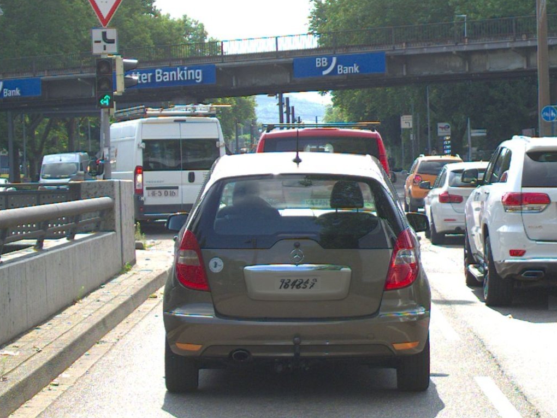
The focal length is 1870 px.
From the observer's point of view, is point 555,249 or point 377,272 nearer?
point 377,272

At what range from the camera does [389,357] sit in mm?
12187

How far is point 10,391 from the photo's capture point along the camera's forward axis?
37.5 feet

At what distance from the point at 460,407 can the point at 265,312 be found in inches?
56.4

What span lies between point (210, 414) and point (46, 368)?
1.69 meters

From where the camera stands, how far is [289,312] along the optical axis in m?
12.2

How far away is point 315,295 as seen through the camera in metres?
12.3

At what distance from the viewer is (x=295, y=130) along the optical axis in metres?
24.2

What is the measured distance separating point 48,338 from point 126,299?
3.78m

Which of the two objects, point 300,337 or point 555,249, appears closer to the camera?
point 300,337

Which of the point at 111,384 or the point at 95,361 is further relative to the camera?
the point at 95,361

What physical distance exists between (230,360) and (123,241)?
8781mm

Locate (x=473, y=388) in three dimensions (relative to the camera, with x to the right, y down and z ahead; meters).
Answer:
(1.32, 1.21, 12.65)

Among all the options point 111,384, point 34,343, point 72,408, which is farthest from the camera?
point 34,343

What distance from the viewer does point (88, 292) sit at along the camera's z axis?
18111 mm

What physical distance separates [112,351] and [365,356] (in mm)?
3449

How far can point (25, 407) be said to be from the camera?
11.5 m

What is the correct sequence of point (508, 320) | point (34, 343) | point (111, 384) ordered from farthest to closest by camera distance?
point (508, 320), point (34, 343), point (111, 384)

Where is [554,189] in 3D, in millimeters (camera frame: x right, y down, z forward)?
(2795, -195, 18891)

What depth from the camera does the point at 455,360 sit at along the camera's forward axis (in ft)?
47.4

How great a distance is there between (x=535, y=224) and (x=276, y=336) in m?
7.28

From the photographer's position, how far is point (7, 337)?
13.2 meters

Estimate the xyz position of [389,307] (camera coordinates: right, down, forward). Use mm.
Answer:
(725, 641, 12202)
